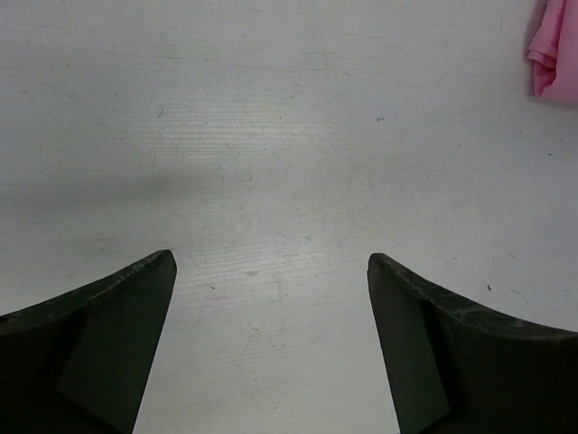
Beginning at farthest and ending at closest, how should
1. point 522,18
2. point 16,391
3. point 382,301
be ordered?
point 522,18
point 382,301
point 16,391

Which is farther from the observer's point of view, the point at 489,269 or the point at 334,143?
the point at 489,269

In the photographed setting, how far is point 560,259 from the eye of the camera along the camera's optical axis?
42.5 cm

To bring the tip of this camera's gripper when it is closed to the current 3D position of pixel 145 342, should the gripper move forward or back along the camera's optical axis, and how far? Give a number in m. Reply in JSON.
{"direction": "back", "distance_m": 0.028}

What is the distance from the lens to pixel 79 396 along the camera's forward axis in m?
0.084

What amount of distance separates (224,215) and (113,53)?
148 millimetres

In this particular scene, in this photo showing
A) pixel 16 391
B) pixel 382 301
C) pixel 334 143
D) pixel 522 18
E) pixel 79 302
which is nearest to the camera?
pixel 16 391

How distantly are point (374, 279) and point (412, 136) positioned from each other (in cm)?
24.5

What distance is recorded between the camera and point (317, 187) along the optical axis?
32.2 cm

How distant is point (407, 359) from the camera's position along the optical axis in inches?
4.03

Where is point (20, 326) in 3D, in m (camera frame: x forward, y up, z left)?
(0.072, -0.022, 0.054)

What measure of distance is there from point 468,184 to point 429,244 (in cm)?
7.6

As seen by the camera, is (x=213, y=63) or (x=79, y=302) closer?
(x=79, y=302)

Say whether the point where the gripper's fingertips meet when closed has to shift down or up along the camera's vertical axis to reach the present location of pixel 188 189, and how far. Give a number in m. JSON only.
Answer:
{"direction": "up", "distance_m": 0.042}

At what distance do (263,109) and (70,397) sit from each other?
0.258 meters

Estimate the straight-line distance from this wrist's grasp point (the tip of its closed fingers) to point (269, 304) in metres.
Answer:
0.186

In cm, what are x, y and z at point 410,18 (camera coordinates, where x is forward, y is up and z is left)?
(32.4, 18.6, -11.9)

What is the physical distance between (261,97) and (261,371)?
0.812ft

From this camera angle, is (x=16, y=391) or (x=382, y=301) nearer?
(x=16, y=391)

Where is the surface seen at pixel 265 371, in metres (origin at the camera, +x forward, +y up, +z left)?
(0.334, -0.142, 0.016)

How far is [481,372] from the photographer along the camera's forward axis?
0.064 meters

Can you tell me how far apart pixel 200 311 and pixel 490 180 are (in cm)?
32.8

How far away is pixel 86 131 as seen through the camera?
10.36 inches

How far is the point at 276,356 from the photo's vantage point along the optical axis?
335mm

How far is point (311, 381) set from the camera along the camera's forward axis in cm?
35.0

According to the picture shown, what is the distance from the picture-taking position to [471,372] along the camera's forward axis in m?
0.068

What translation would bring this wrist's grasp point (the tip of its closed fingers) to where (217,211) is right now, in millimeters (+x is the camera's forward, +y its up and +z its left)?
(150, 25, 49)
